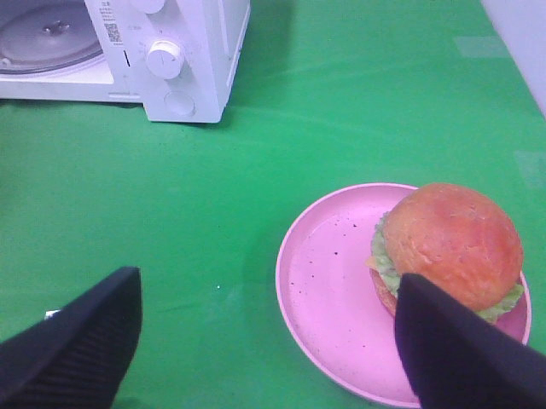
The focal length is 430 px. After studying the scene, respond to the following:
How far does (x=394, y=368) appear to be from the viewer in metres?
0.343

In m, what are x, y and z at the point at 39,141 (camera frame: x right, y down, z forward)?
(-0.296, -0.061, 0.546)

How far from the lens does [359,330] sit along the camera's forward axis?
36.5 centimetres

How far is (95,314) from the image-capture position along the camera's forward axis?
88mm

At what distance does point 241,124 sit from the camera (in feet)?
1.806

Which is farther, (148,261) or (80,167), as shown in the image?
(80,167)

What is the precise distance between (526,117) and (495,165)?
0.104 m

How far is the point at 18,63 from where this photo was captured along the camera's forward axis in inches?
22.33

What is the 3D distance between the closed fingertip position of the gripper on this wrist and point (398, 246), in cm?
22.7

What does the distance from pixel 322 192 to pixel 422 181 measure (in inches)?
4.46

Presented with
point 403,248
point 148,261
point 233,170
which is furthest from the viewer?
point 233,170

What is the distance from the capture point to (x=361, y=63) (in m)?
0.630

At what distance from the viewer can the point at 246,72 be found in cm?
62.5

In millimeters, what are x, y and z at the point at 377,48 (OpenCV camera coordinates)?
(158, -213, 651)

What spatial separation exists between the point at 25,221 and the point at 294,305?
1.007ft

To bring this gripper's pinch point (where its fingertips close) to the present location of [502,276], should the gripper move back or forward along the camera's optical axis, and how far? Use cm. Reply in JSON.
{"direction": "forward", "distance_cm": 18.1}

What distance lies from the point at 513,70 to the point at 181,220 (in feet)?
1.640

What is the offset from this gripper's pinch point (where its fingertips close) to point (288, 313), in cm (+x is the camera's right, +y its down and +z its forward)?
(1.3, 7.4, 24.3)

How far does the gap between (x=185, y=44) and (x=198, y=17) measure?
0.035 metres

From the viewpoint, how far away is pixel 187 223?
0.452m

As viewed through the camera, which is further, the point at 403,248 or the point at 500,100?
the point at 500,100

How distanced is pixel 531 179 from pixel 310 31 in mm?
397

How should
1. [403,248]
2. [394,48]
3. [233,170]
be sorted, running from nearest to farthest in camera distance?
[403,248], [233,170], [394,48]

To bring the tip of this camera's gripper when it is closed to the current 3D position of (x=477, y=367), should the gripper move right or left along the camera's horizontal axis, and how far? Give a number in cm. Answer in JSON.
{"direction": "right", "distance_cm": 3.9}

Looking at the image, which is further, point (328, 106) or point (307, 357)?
point (328, 106)

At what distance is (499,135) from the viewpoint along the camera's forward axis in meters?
0.518

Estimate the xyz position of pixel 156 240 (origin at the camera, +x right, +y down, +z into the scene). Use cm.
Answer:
(-12.0, 5.3, 44.0)
